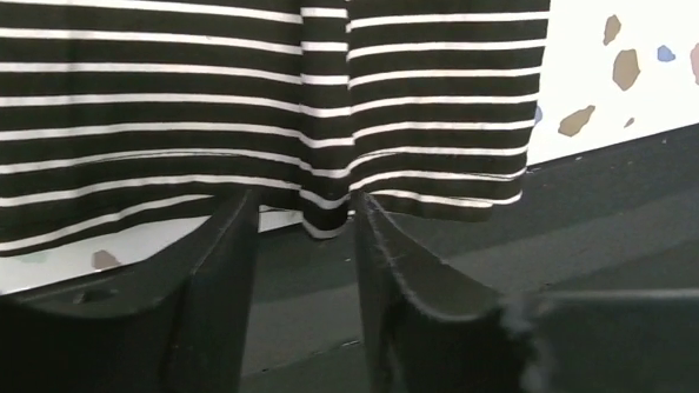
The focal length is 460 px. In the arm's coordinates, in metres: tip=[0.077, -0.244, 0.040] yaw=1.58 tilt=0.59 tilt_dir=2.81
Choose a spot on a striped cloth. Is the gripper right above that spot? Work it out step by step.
Striped cloth: pixel (187, 21)
Where the gripper would land: (300, 194)
Gap right in the picture ≈ -0.033 m
Gap up in the picture ≈ 0.056 m
Picture right, in the arm's axes = (cos(yaw), sin(yaw)) = (cos(1.58), sin(1.58)) = (-0.009, 1.000)
Picture up, in the arm's axes = (-sin(yaw), cos(yaw)) = (-1.000, -0.009)
Move = gap right × picture right + gap up × picture up = -0.033 × (-0.009, 1.000) + 0.056 × (-1.000, -0.009) = (-0.056, -0.034) m
Goal = tip + move = (0.077, -0.244) + (-0.056, -0.034) = (0.021, -0.278) m
Length of the move = √((-0.056)² + (-0.034)²) = 0.066 m
Lined up (within 0.02 m)? 0.066 ≥ 0.02, so no
